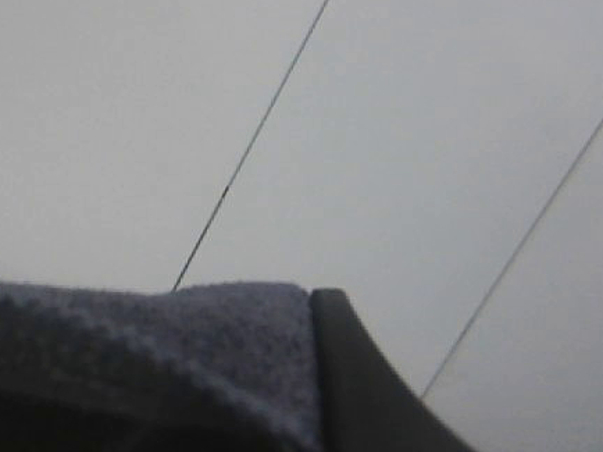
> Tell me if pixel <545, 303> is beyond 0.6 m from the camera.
Yes.
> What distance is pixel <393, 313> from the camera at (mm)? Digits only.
965
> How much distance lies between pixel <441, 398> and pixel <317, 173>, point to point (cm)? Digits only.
43.9
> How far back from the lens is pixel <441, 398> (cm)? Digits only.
107.5
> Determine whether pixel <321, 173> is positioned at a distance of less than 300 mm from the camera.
No.
